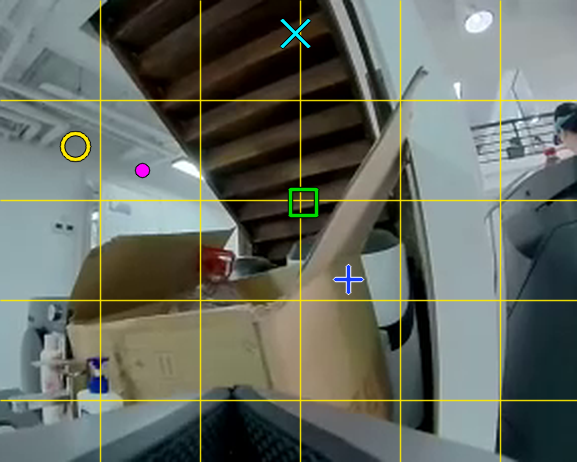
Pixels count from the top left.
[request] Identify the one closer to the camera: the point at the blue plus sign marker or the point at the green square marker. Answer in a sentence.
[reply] The point at the blue plus sign marker sits closer.
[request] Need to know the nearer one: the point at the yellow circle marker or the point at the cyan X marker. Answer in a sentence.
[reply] The point at the cyan X marker sits closer.
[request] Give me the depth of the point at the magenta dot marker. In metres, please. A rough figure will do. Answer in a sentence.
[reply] The point at the magenta dot marker sits about 3.1 m away.
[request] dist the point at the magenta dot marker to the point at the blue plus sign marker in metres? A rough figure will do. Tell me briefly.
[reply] roughly 3.2 m
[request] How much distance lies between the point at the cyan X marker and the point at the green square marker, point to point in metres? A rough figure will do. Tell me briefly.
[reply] Roughly 1.2 m in a straight line.
